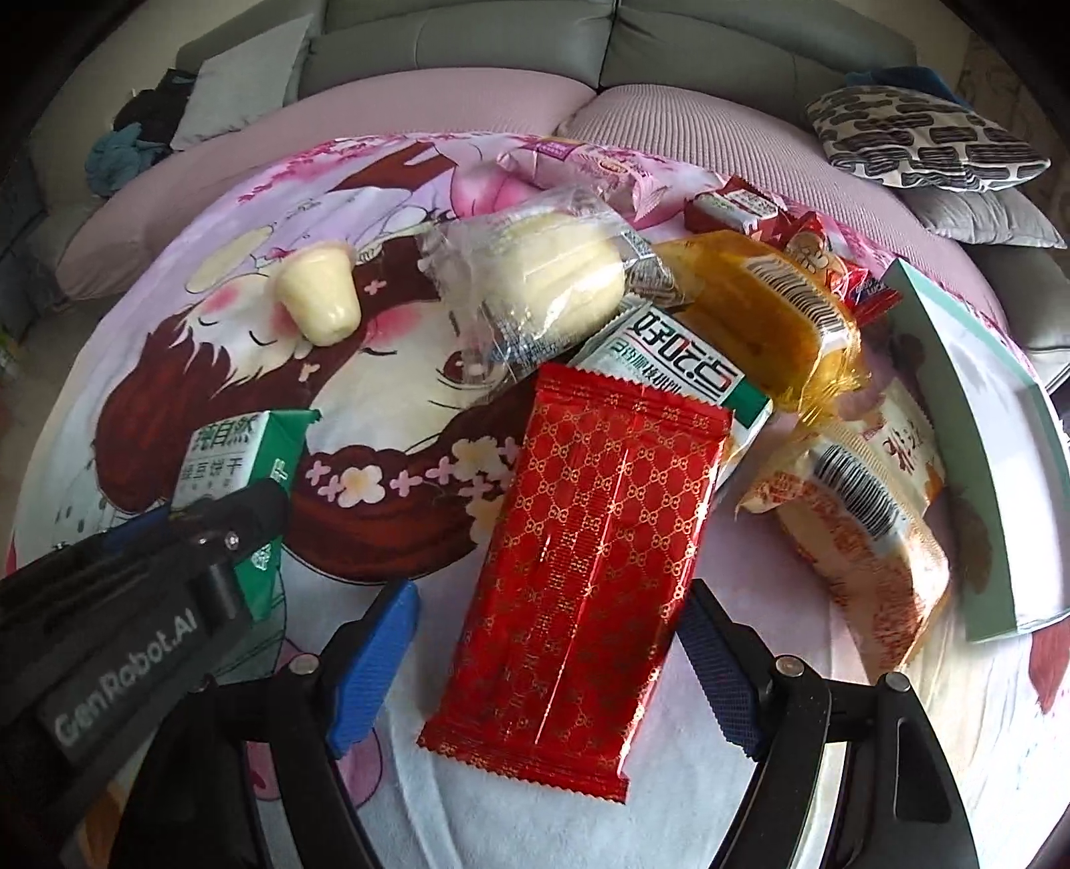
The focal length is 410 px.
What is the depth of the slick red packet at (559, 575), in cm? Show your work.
True span ≈ 5.3 cm
Endpoints: (488, 554), (680, 611)
Span in the image = √((680 − 488)² + (611 − 554)²) = 200 px
Depth = focal length × true span ÷ span in the image = 410 × 5.3 ÷ 200 = 10.9 cm
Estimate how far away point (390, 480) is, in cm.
13.3
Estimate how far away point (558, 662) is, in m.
0.10
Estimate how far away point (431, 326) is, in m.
0.17
